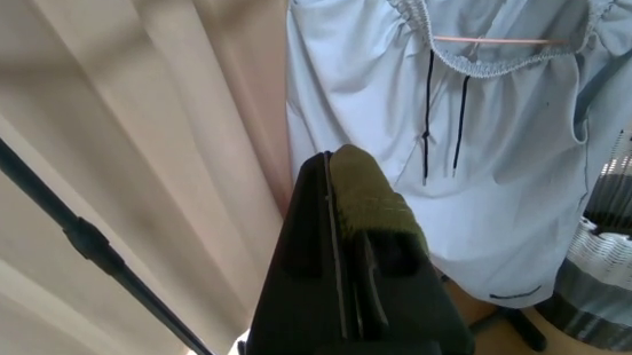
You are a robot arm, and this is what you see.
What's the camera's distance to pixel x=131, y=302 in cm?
Its depth is about 81.4 centimeters.
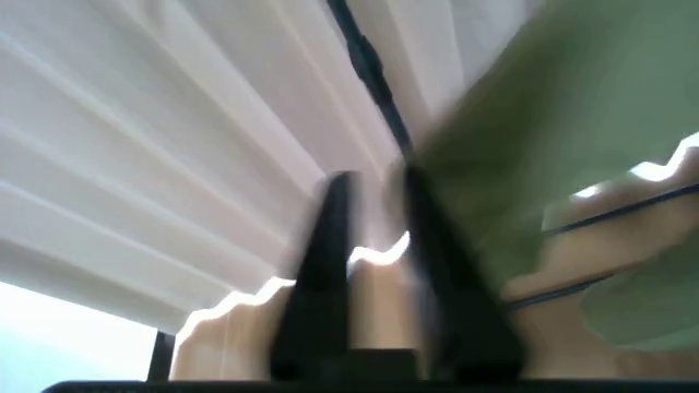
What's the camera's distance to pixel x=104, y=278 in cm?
Its depth is about 111.9 centimeters.
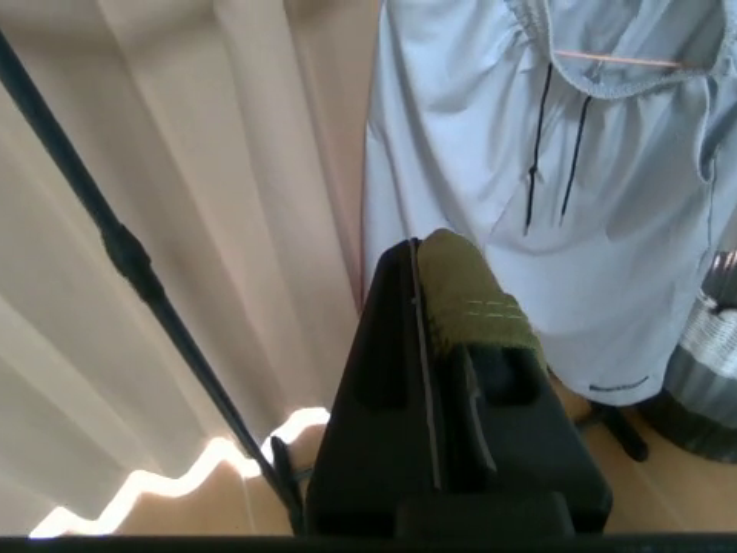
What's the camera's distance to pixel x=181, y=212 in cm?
Its depth is about 70.1 centimeters.
